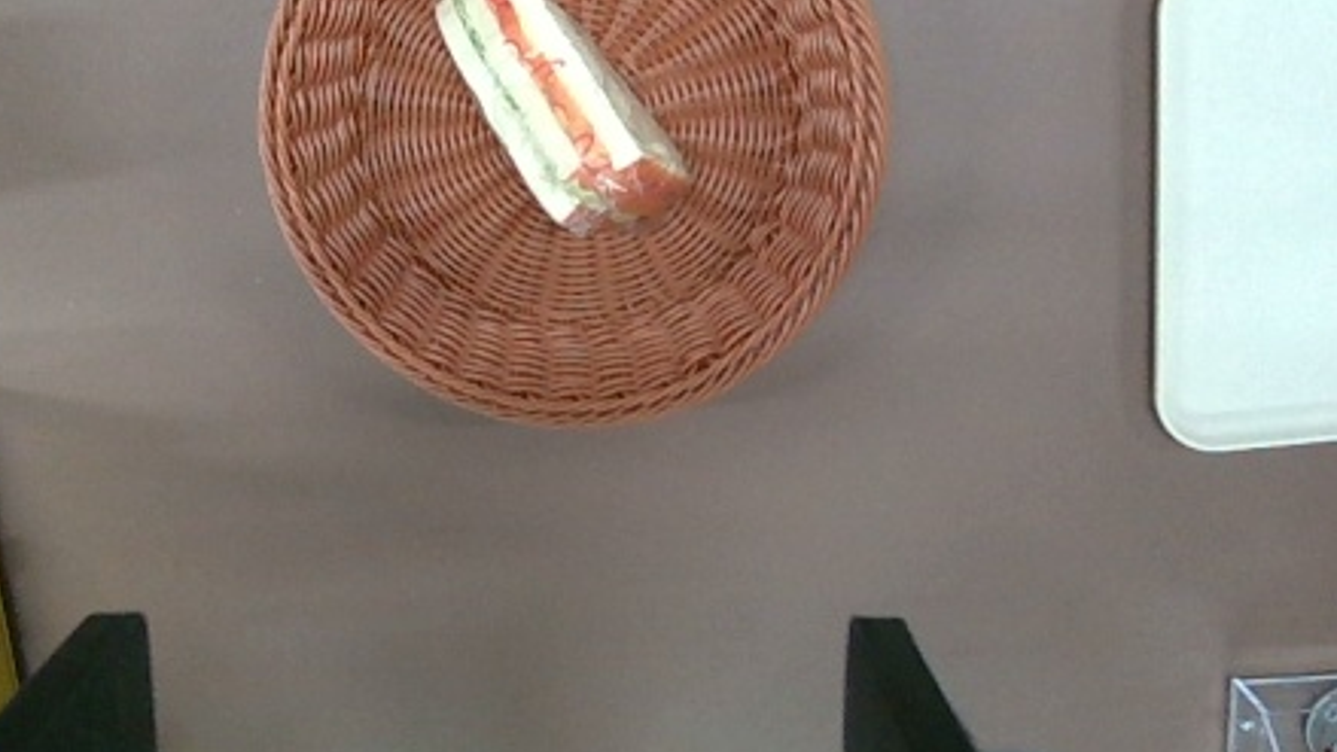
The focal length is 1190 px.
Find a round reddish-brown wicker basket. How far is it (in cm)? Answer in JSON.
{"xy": [379, 242], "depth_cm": 60.0}
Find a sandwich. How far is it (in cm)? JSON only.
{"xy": [561, 92], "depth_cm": 49.6}
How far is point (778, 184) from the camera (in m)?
0.59
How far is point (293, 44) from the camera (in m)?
0.55
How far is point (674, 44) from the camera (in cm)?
57.8
